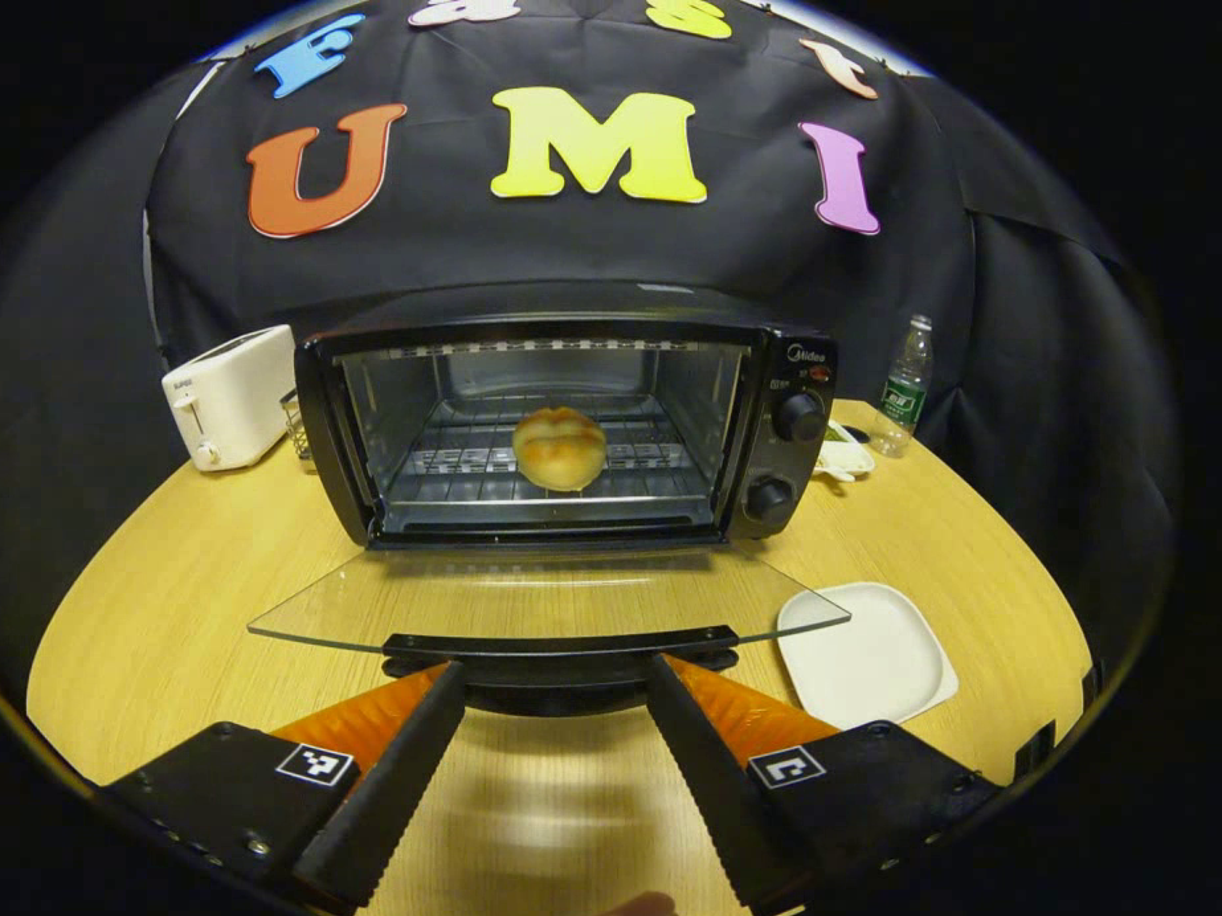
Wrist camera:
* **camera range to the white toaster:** 0.37 m
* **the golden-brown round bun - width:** 0.06 m
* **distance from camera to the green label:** 0.39 m
